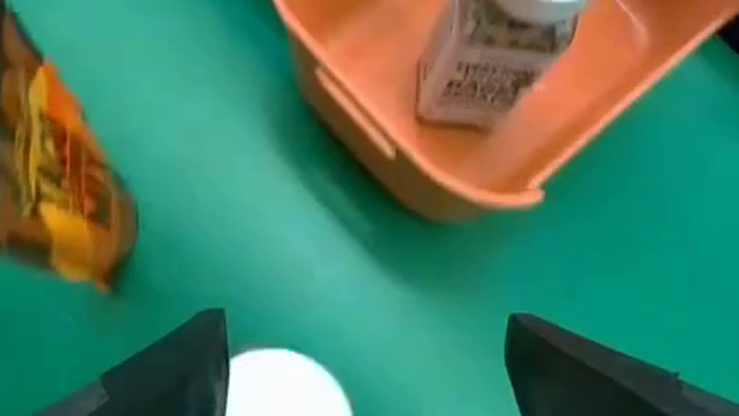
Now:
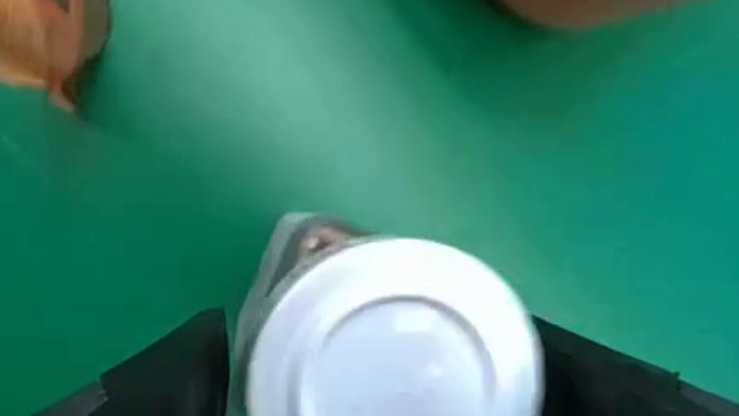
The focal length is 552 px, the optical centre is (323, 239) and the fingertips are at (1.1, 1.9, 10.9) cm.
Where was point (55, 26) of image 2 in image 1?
[101, 242]
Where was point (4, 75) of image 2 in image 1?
[68, 278]
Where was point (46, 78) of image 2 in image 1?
[93, 275]
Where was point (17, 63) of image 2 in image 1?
[77, 267]
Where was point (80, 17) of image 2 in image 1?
[117, 233]
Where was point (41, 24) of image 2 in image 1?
[93, 243]
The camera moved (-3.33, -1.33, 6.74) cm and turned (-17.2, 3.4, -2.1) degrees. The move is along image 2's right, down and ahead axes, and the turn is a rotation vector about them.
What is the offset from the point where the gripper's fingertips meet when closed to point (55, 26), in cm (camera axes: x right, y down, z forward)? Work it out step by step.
Match in image 1: (101, 242)
Lens distortion: small, but the point shifts too little to triangulate reliably
Depth ≈ 13.7 cm
Right of the camera = (x - centre x) * depth / focal length = (55 - 323) * 13.7 / 552 = -6.7 cm
Down from the camera = (y - centre y) * depth / focal length = (26 - 239) * 13.7 / 552 = -5.3 cm
From the fingertips = (right, down, depth) - fingertips = (-6.7, -5.3, 13.7) - (1.1, 1.9, 10.9) = (-7.8, -7.2, 2.8) cm
Would the fingertips close on that exact spot? no
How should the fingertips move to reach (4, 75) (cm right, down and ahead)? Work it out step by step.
Match in image 1: (68, 278)
Lens distortion: small, but the point shifts too little to triangulate reliably
Depth ≈ 12.1 cm
Right of the camera = (x - centre x) * depth / focal length = (4 - 323) * 12.1 / 552 = -7.0 cm
Down from the camera = (y - centre y) * depth / focal length = (75 - 239) * 12.1 / 552 = -3.6 cm
From the fingertips = (right, down, depth) - fingertips = (-7.0, -3.6, 12.1) - (1.1, 1.9, 10.9) = (-8.1, -5.5, 1.2) cm
Would the fingertips close on that exact spot? no
